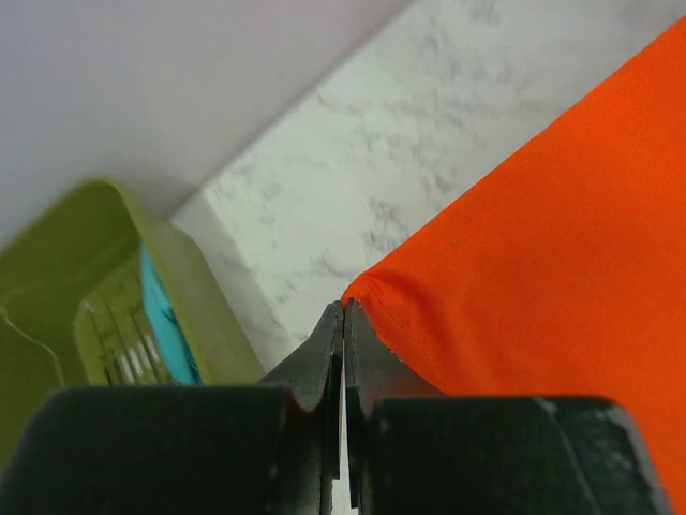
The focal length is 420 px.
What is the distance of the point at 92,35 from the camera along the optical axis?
441 millimetres

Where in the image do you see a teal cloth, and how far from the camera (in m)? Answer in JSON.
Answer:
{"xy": [166, 321], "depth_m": 0.442}

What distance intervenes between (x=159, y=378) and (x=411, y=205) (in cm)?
40.8

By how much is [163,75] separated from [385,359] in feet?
1.78

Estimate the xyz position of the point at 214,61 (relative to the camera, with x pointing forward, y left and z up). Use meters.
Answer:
(0.539, 0.174, 0.255)

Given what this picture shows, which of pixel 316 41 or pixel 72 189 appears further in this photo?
pixel 316 41

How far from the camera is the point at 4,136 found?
1.517ft

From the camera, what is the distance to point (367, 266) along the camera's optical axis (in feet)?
1.75

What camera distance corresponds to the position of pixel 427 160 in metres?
0.55

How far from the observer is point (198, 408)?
0.03m

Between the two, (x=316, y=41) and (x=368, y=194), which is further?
(x=316, y=41)

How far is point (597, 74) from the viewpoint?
51.0cm

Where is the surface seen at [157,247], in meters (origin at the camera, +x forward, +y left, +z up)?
(0.450, 0.207, 0.013)

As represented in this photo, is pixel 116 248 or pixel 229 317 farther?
pixel 116 248

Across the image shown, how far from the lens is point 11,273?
0.55 metres

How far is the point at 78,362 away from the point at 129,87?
0.40m

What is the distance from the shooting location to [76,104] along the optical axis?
48.2cm

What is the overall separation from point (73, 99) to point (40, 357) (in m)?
0.35
